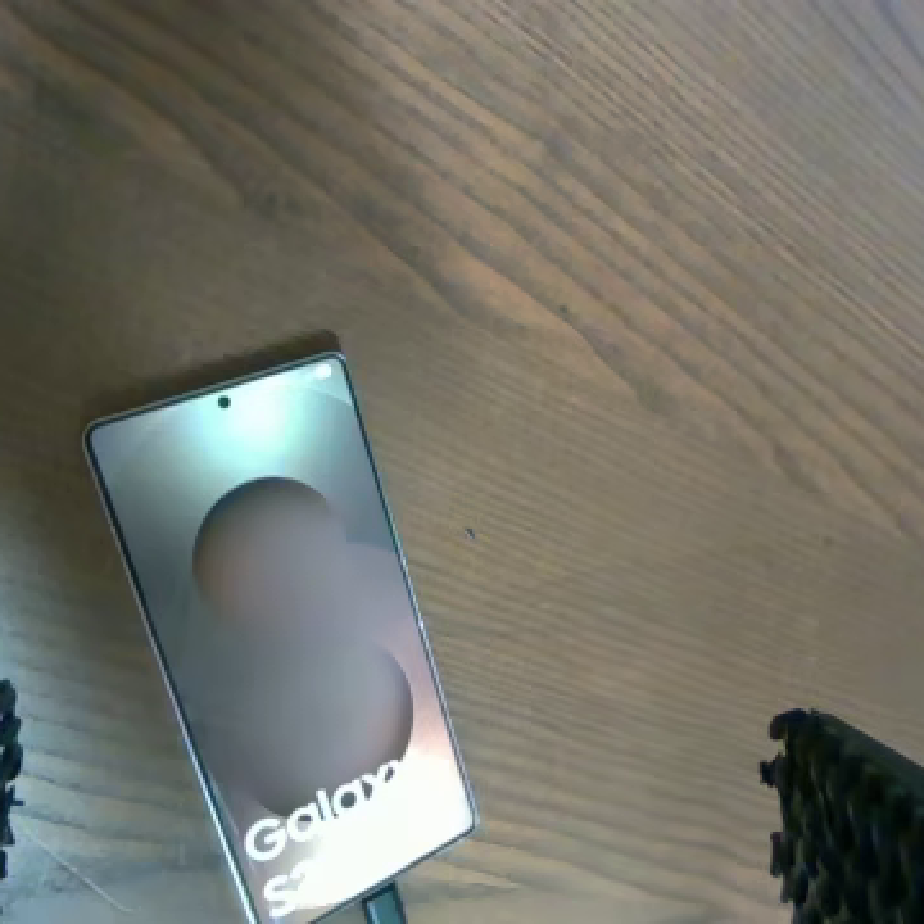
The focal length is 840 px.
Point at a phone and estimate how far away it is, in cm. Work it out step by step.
Location: (234, 465)
Edge pixels: (165, 682), (417, 608)
Span in the image = √((417 − 165)² + (682 − 608)²) = 263 px
Physical span ≈ 7.8 cm
Depth = focal length × physical span / span in the image = 840 × 7.8 / 263 = 24.9 cm
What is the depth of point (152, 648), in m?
0.233
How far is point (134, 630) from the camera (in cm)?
23.1
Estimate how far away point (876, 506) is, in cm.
38.6
